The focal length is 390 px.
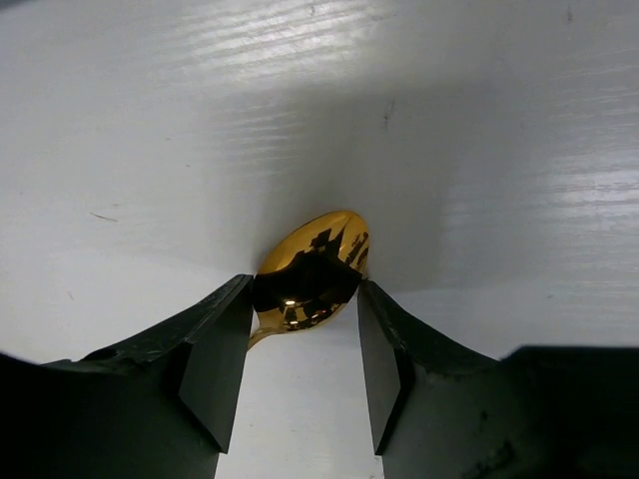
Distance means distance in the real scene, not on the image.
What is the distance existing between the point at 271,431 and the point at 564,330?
0.507 feet

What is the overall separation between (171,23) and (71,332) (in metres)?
0.164

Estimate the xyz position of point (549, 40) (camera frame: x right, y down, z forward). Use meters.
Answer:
(0.058, -0.052, 0.098)

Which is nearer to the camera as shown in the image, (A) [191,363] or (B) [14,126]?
(A) [191,363]

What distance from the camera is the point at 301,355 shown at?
0.582 feet

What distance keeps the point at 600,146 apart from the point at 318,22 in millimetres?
86

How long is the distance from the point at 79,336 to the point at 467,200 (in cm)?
19.7

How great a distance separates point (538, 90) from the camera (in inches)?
4.12

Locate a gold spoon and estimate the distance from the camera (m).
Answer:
(312, 267), 0.134 m

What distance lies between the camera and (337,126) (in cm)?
12.0

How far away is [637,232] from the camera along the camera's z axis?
0.120 meters

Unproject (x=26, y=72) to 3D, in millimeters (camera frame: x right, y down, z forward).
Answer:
(-97, -57, 129)

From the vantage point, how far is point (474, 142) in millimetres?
115

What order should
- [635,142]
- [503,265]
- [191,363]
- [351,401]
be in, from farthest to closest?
[351,401] → [503,265] → [635,142] → [191,363]

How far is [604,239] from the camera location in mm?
124

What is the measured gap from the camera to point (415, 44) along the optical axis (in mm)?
104

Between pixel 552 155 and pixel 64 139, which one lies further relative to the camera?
pixel 64 139

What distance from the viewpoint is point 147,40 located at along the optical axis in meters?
0.116
